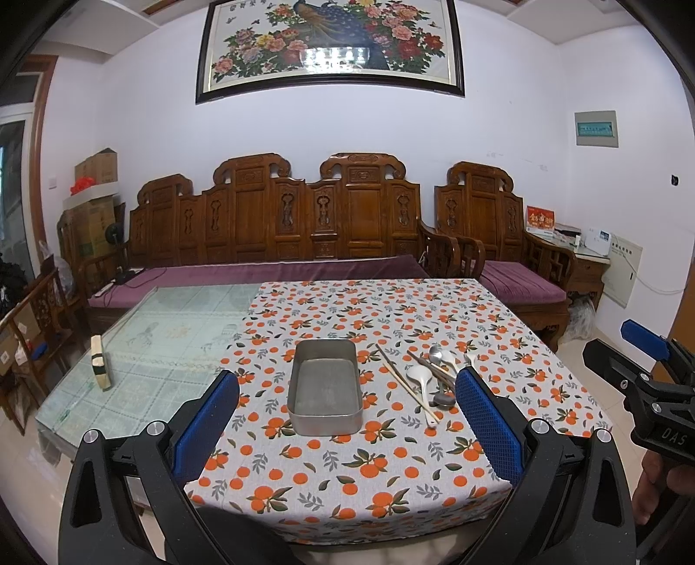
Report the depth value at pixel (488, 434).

3.1 in

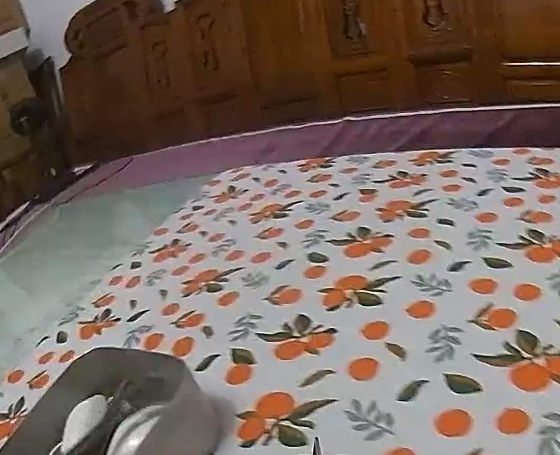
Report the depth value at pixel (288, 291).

17.3 in

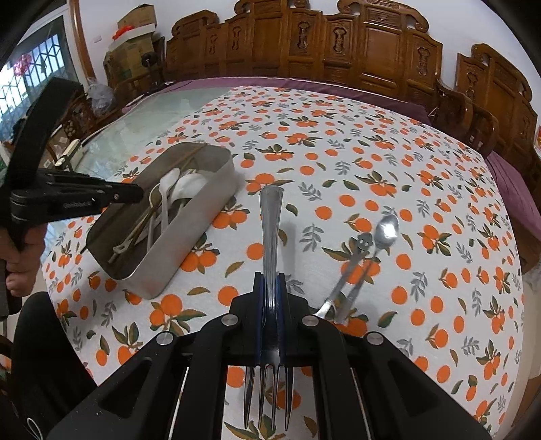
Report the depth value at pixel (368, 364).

2.1 in

